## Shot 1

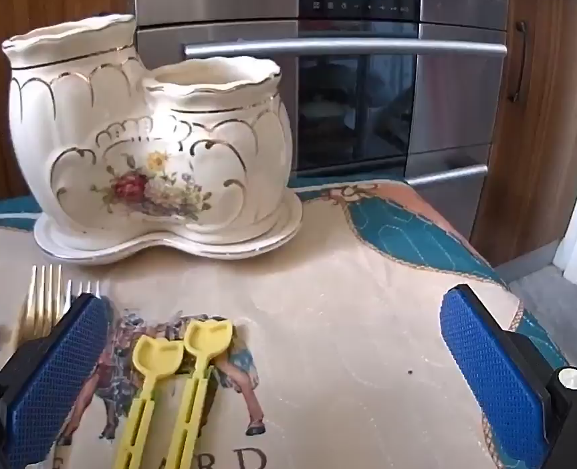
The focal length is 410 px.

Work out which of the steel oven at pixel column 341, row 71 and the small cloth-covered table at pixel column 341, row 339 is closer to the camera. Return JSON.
{"answer": "small cloth-covered table"}
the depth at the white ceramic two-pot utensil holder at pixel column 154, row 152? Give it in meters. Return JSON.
{"answer_m": 0.208}
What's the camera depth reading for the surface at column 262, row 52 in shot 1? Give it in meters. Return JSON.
{"answer_m": 0.428}
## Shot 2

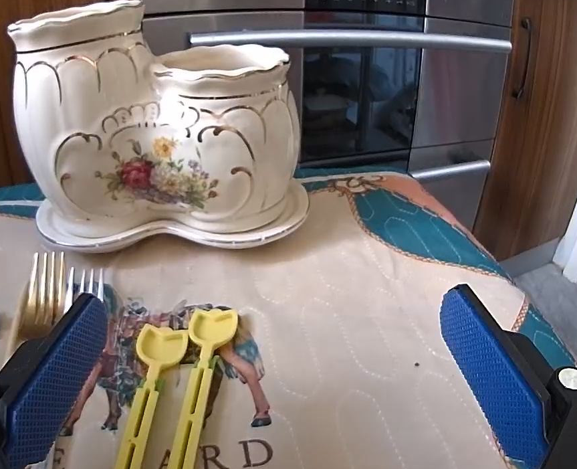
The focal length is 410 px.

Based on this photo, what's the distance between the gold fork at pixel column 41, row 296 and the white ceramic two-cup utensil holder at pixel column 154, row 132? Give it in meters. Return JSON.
{"answer_m": 0.120}
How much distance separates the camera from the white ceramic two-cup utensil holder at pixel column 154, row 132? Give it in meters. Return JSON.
{"answer_m": 0.204}
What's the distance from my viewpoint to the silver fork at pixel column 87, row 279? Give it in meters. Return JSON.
{"answer_m": 0.229}
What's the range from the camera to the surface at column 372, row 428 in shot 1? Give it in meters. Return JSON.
{"answer_m": 0.163}
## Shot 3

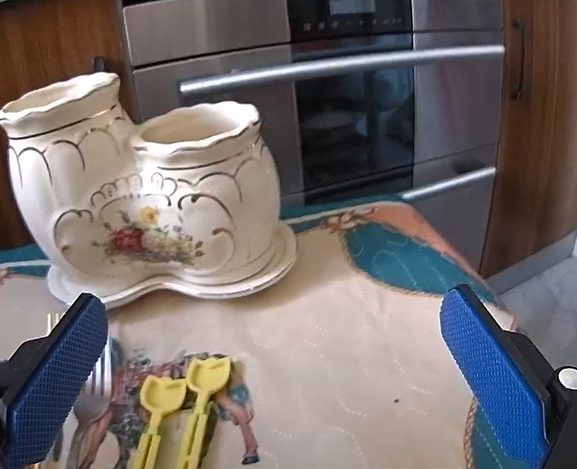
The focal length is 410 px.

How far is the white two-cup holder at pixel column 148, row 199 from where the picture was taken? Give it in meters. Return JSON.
{"answer_m": 0.224}
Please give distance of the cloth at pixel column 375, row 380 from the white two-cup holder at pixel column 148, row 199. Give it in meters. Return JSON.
{"answer_m": 0.160}
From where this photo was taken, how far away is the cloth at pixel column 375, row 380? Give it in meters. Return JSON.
{"answer_m": 0.208}
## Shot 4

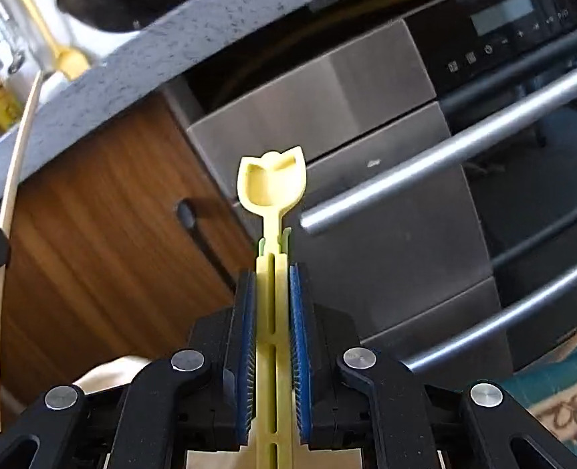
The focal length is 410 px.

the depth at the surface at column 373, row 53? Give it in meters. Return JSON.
{"answer_m": 0.301}
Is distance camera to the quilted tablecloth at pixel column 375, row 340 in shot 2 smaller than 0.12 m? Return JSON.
{"answer": false}
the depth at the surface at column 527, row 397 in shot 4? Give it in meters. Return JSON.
{"answer_m": 0.208}
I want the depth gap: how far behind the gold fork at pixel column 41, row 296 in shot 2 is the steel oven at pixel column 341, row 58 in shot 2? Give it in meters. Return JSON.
{"answer_m": 0.294}
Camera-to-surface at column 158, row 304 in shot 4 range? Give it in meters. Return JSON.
{"answer_m": 0.405}
